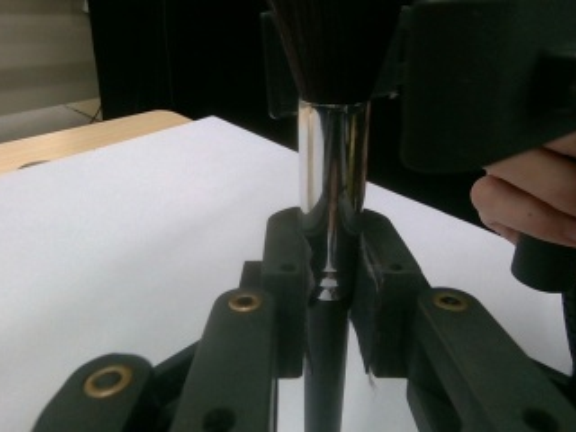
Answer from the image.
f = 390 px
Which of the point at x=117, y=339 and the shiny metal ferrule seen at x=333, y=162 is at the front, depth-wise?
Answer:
The shiny metal ferrule seen at x=333, y=162.
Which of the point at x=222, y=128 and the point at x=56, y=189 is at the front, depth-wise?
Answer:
The point at x=56, y=189.
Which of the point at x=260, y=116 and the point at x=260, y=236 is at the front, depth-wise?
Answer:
The point at x=260, y=236.
